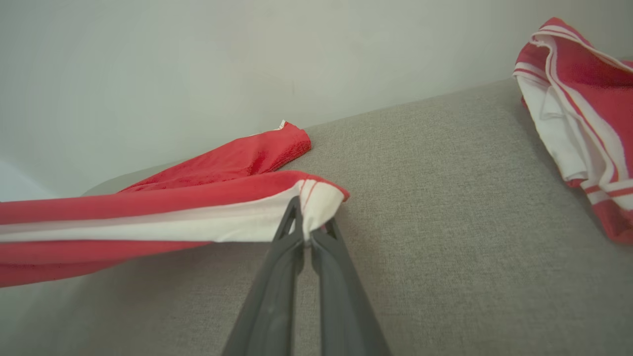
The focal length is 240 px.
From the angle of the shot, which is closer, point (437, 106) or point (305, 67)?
point (437, 106)

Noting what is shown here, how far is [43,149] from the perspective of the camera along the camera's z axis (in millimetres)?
733

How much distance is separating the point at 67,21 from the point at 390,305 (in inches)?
28.14

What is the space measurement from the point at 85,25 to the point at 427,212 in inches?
26.36

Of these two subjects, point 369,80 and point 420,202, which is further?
point 369,80

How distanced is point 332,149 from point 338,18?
248 mm

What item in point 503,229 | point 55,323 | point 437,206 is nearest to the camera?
point 503,229

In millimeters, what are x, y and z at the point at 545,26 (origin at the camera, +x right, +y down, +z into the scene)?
(186, -121, 186)

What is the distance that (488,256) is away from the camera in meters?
0.146

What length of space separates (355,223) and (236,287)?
0.106 m

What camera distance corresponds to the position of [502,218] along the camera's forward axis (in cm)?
15.9

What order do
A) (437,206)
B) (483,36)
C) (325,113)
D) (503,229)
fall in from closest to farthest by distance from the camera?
1. (503,229)
2. (437,206)
3. (483,36)
4. (325,113)

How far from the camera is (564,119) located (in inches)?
6.57

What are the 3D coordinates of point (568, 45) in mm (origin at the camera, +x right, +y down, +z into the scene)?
(195, -101, 175)

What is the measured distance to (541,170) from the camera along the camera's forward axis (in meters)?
0.173

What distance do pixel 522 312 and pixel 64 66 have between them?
0.833 metres

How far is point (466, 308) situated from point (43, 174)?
1.300m

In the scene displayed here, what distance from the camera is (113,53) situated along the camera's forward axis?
474mm

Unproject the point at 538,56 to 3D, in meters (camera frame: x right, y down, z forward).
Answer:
(0.187, -0.100, 0.194)

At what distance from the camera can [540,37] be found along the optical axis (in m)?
0.185

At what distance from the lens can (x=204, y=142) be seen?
60.9 cm

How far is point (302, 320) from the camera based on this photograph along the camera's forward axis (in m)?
0.157

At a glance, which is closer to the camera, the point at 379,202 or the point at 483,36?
the point at 379,202
